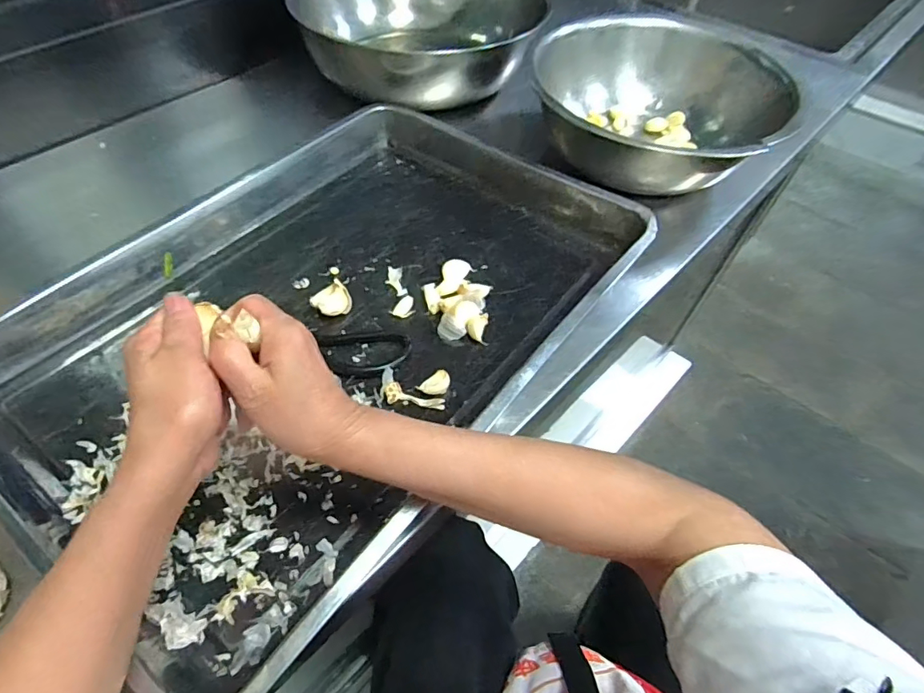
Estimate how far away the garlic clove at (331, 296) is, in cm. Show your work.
Edge pixels: (314, 309), (346, 286)
True size ≈ 3.7 cm
Apparent size = √((346 - 314)² + (309 - 286)²) = 39 px
Focal length ≈ 510 px
Depth = focal length · true size / apparent size = 510 · 3.7 / 39 = 48.4 cm
